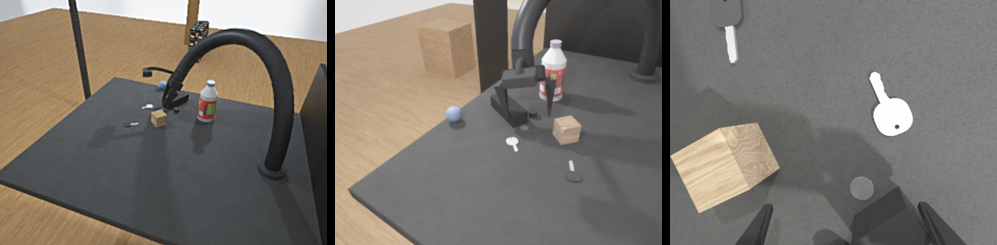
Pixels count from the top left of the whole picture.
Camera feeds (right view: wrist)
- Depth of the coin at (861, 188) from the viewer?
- about 16.3 centimeters
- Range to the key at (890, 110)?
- about 15.3 centimeters
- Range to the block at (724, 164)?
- about 13.3 centimeters
